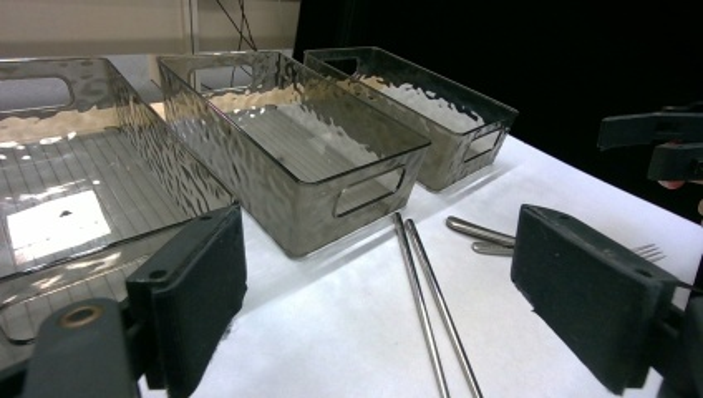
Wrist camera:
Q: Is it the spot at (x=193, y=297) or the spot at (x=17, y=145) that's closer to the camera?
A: The spot at (x=193, y=297).
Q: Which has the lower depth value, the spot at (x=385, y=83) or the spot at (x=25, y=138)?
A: The spot at (x=25, y=138).
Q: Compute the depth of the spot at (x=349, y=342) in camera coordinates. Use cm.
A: Approximately 24.2 cm.
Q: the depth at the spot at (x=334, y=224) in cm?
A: Approximately 29.6 cm.
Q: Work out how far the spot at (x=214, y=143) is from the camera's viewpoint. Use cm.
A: Approximately 32.9 cm.
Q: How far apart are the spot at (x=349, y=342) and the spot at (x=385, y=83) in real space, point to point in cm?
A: Approximately 46.1 cm.
